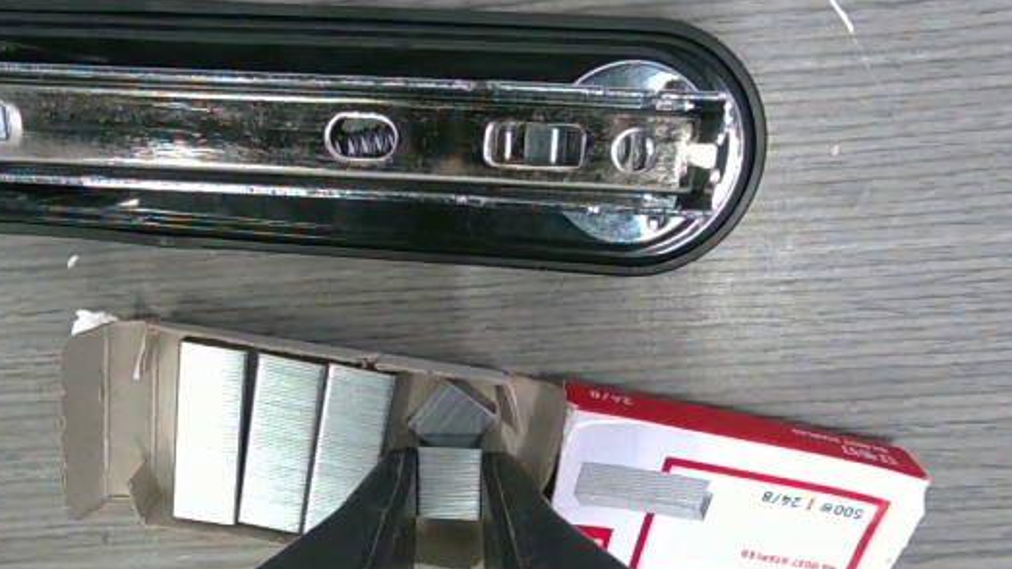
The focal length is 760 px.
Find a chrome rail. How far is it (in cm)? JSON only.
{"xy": [335, 142], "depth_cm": 10.4}
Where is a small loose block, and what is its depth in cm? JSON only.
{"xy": [455, 411], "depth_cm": 14.1}
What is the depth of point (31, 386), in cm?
14.8
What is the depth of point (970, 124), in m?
0.13
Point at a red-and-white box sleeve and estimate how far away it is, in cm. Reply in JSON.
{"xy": [745, 511], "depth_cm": 14.0}
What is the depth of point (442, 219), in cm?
12.6
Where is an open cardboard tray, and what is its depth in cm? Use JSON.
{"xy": [99, 430], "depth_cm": 14.0}
